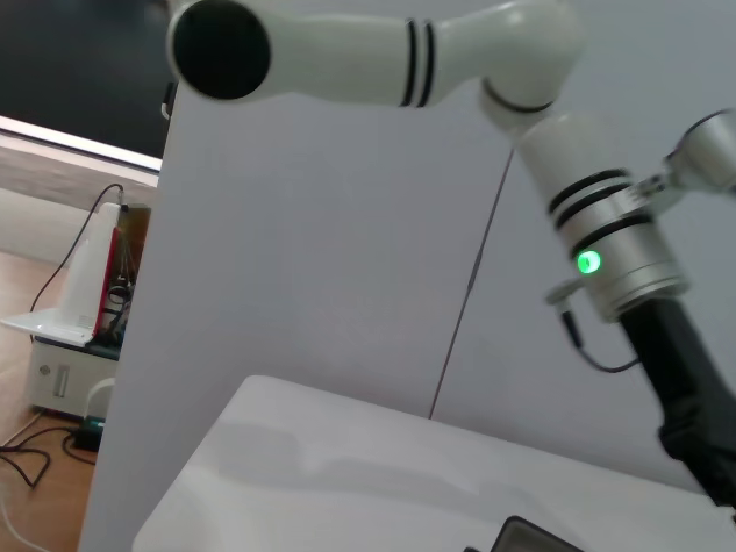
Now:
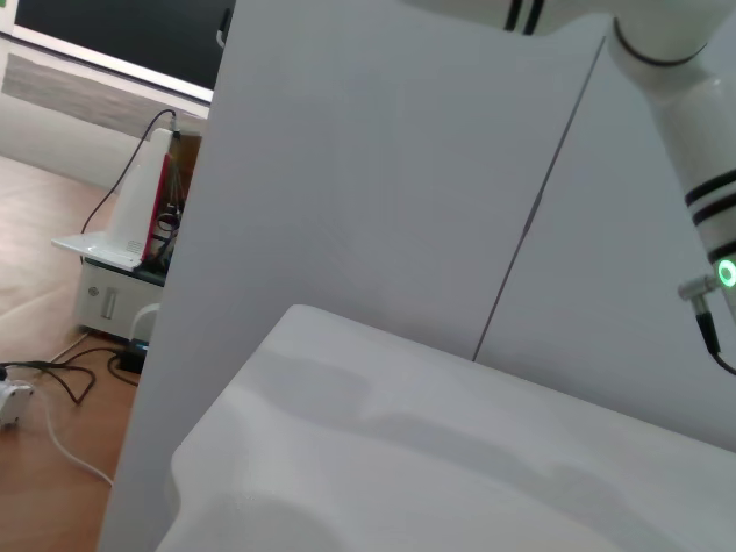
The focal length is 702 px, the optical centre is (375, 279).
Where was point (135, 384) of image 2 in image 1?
[92, 462]
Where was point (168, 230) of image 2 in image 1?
[119, 303]
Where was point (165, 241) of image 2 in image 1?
[117, 314]
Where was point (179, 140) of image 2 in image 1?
[128, 212]
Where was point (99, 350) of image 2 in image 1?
[53, 430]
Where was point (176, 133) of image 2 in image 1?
[124, 206]
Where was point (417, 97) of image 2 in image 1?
[357, 169]
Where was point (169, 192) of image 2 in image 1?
[119, 265]
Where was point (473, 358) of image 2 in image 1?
[429, 416]
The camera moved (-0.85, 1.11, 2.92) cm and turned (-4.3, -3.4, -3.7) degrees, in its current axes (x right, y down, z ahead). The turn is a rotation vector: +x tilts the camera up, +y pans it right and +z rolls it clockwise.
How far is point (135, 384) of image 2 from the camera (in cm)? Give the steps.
Same point in image 1: (92, 462)
Lens distortion: small
Corrected for the turn = (92, 462) rotated by (4.3, 3.4, 3.7) degrees = (134, 387)
Disparity in y = 387 − 384 = 3 px, too small to triangulate
Depth ≈ 203.4 cm
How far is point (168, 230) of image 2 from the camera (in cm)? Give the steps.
Same point in image 1: (119, 303)
Lens distortion: small
Corrected for the turn = (119, 303) rotated by (4.3, 3.4, 3.7) degrees = (166, 235)
Disparity in y = 235 − 230 = 5 px, too small to triangulate
Depth ≈ 219.3 cm
